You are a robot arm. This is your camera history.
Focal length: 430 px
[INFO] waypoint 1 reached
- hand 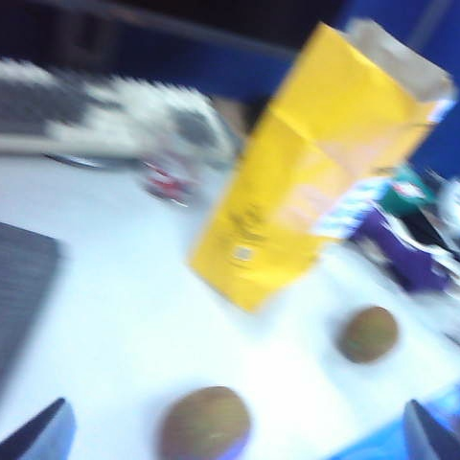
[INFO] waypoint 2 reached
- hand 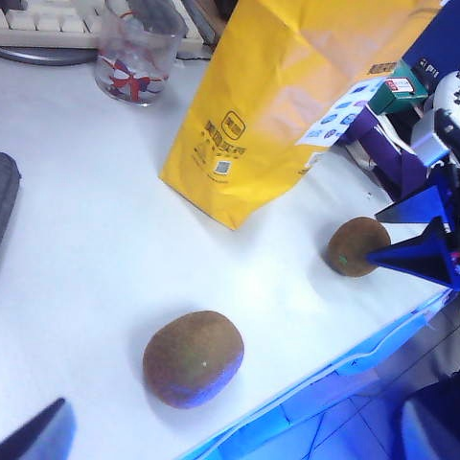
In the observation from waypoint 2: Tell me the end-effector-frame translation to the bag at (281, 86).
Estimate: 9 mm right, 19 mm up and 258 mm forward.
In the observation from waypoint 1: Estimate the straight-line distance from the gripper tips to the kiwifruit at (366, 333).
It measures 378 mm.
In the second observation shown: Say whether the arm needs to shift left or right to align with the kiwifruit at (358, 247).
Right!
